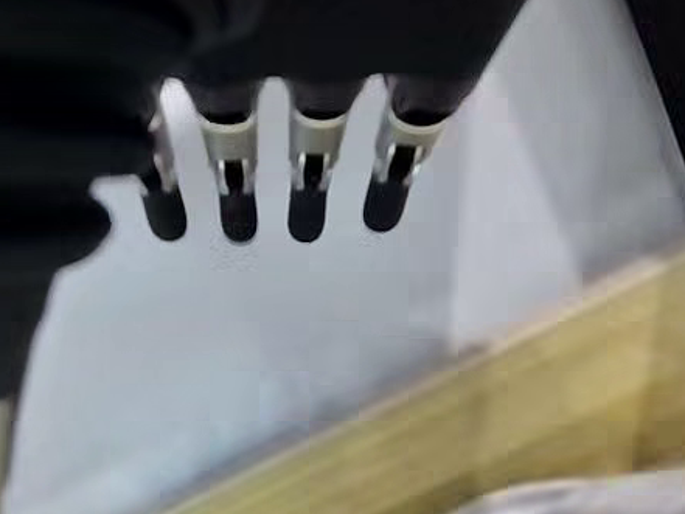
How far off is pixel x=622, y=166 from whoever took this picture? 232 millimetres
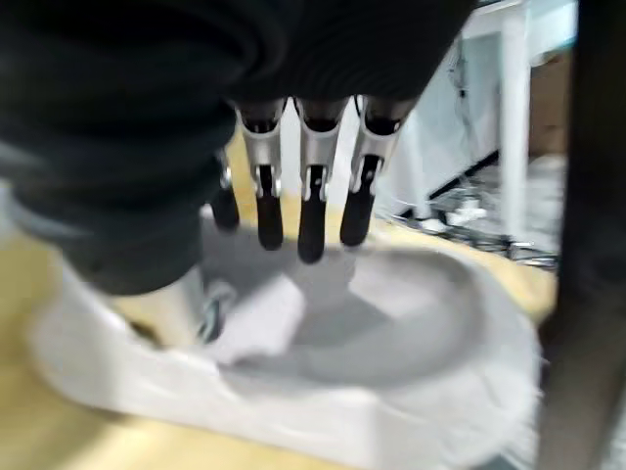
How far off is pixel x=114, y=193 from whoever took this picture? 63 millimetres
